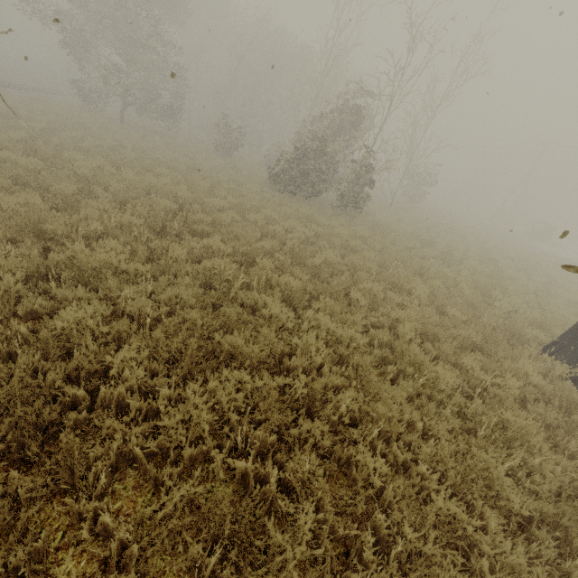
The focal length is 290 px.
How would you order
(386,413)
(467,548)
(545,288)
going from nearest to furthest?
1. (467,548)
2. (386,413)
3. (545,288)

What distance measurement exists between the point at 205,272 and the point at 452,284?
8468mm

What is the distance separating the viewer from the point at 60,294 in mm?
4438

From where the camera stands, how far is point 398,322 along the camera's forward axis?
22.1 ft

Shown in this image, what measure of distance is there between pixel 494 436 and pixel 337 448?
7.95 ft

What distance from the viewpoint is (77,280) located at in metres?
5.05

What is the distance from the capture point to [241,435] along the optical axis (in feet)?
10.3

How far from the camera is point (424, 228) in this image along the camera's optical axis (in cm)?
2067

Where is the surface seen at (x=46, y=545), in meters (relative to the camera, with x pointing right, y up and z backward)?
(-1.90, -2.01, -2.27)

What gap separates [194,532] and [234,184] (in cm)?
1537

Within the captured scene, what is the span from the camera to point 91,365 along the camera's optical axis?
138 inches

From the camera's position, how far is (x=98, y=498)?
2662 mm

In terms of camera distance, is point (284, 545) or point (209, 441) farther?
point (209, 441)

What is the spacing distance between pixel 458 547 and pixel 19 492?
14.1 feet

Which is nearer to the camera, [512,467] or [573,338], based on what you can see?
[512,467]

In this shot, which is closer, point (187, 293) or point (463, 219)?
point (187, 293)

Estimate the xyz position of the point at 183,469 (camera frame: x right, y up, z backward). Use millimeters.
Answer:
(-1124, -1925, -3088)

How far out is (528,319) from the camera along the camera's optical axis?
915 cm

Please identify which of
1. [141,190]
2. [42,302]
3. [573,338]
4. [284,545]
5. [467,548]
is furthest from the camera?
[141,190]

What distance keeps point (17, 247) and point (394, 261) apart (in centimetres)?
1092
